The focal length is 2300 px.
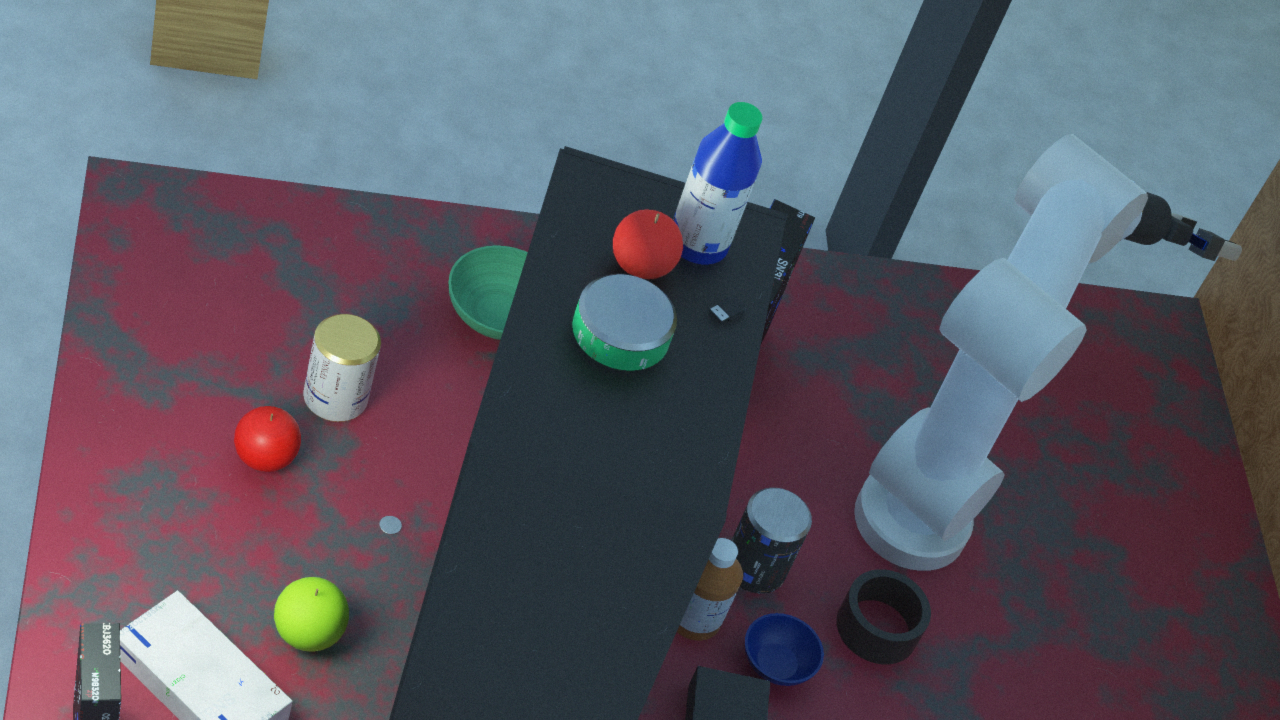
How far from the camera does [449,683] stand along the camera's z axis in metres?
2.105

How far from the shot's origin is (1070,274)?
251.1 centimetres

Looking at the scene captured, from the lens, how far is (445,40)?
13.307 feet

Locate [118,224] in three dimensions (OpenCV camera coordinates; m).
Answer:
(-0.619, -0.161, 2.731)

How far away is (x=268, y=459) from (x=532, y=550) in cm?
65.5

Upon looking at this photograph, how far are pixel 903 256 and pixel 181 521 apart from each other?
1803 millimetres

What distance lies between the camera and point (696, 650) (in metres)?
2.531

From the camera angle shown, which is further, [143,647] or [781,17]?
[781,17]

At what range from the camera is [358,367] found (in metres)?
2.546

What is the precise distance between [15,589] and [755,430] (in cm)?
109.2

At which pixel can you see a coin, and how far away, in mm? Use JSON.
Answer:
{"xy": [390, 525], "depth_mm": 2541}

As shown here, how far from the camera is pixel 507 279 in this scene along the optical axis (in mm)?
2804

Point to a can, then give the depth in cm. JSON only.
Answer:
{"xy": [341, 367], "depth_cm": 254.1}

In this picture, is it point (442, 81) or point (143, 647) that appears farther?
point (442, 81)

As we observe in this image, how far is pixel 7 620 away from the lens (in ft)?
10.217

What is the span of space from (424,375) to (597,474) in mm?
859

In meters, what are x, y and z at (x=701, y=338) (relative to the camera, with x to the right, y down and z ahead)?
(0.053, -0.019, 1.986)

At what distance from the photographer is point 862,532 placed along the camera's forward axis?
268.1cm

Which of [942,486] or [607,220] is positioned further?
[942,486]
